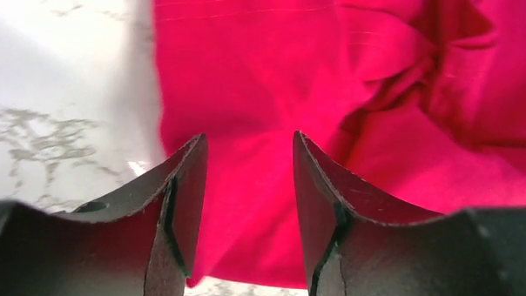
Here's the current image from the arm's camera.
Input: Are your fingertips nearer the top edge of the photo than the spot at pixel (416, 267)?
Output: Yes
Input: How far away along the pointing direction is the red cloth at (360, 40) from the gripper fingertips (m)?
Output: 0.063 m
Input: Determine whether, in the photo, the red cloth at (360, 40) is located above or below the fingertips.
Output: Above
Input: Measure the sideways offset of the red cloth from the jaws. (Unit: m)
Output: Right: 0.061 m
